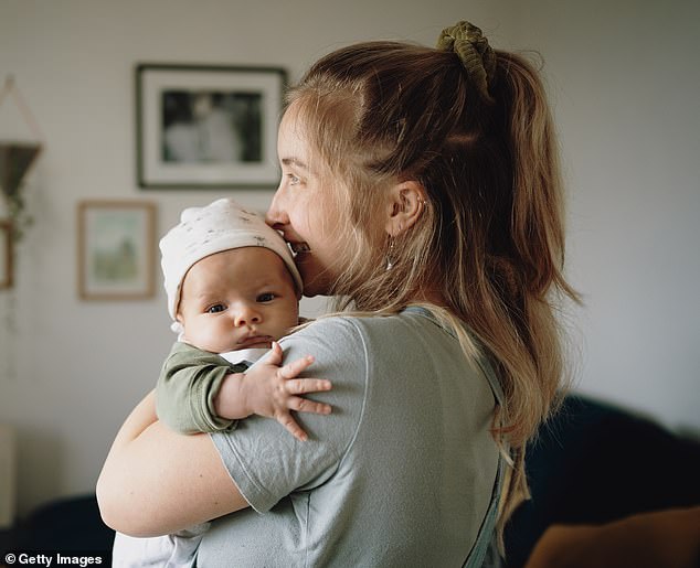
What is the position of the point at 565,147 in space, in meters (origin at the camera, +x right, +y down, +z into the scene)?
(0.84, -0.53, 3.17)

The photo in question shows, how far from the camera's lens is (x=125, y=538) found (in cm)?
112

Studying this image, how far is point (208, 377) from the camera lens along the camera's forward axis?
0.89 metres

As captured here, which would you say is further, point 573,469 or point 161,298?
point 161,298

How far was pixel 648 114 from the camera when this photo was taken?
2615mm

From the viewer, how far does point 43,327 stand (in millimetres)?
3691

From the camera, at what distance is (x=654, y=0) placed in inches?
102

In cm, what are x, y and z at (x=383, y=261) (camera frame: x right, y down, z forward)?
(4, -3, 104)

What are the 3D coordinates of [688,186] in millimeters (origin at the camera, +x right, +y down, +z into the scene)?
(1000, -287, 2402)

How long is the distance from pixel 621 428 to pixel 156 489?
2.04m

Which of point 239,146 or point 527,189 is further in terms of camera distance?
point 239,146

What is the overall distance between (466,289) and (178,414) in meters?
0.38

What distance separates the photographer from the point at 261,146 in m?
3.87

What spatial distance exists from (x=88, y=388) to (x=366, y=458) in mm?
3171

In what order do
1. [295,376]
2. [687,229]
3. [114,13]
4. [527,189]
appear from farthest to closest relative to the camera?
[114,13], [687,229], [527,189], [295,376]

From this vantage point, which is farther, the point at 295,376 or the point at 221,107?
the point at 221,107

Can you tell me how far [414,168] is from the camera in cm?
101

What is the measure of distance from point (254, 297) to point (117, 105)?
284cm

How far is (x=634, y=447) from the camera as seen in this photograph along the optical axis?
2.50 metres

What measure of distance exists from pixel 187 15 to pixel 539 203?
10.1 ft

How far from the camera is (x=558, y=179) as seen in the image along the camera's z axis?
3.66 feet

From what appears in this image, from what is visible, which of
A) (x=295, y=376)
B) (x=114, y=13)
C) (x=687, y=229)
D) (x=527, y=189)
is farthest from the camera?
(x=114, y=13)

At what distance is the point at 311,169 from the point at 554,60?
99.2 inches
